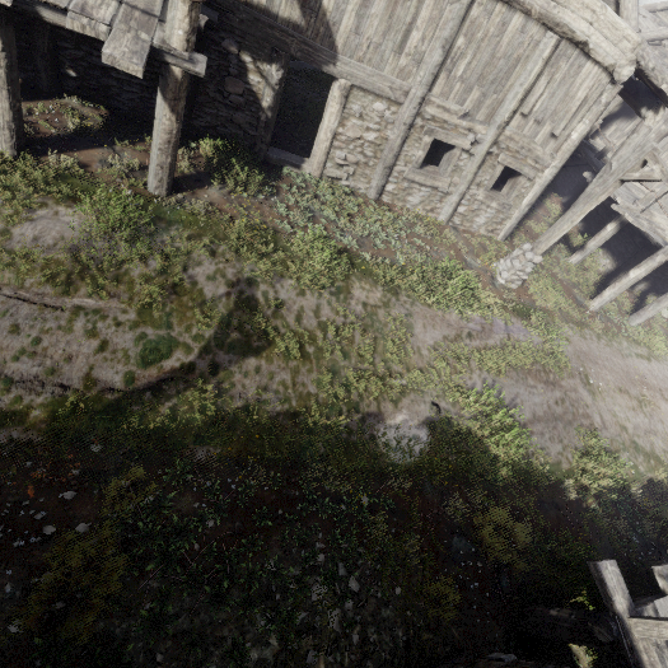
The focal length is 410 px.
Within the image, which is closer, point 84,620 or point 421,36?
point 84,620

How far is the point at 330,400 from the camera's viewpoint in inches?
280

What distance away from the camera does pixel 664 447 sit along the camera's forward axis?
1067 centimetres

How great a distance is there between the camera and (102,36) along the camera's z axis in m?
5.96

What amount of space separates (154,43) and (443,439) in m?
8.03

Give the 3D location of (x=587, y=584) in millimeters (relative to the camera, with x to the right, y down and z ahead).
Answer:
(4371, 4315, 6796)

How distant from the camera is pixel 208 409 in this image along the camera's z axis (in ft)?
20.3

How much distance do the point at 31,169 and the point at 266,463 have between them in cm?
638

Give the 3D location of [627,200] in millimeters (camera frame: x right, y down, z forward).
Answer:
(10215, -4632, 13329)

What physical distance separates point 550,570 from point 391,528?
3177 mm

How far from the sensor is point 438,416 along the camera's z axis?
7.89 m

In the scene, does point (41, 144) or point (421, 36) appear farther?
point (421, 36)

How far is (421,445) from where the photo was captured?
289 inches

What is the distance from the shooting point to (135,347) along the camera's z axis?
247 inches

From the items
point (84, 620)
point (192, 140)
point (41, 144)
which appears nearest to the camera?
point (84, 620)

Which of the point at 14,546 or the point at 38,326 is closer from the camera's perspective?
the point at 14,546

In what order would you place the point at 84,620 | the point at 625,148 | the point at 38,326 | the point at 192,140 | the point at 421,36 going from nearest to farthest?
the point at 84,620 < the point at 38,326 < the point at 421,36 < the point at 192,140 < the point at 625,148

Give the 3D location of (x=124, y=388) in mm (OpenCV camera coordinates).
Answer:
(-2894, 757, 5909)

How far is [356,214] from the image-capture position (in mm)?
10553

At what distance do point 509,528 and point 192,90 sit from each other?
1079 cm

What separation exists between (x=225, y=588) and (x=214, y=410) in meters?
2.31

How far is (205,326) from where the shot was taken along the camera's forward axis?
22.8ft

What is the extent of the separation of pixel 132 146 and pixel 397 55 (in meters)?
5.93
